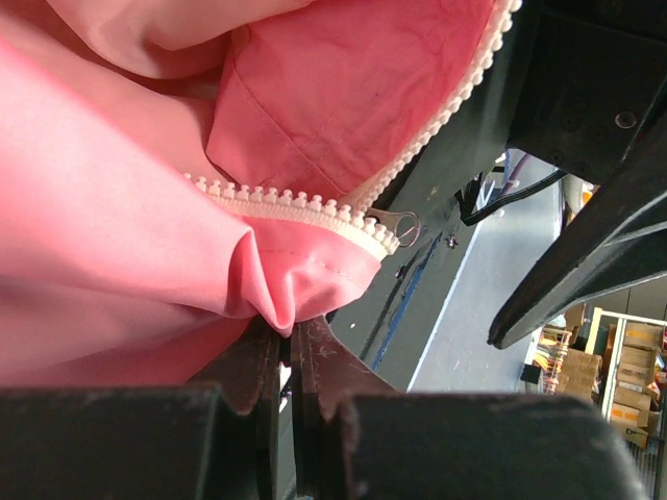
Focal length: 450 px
What's the range from the camera to point [447, 301] (millimetres)? Digits only.
=> 374
Quick check: how far is point [546, 274] from point [447, 301] (millimetres)? Digits only.
=> 267
Can you see whether point [651, 405] or point [92, 110] is farther from the camera?
=> point [651, 405]
Give me the range from the camera to point [248, 115]. Answer in millimetres. Digits only.
=> 130
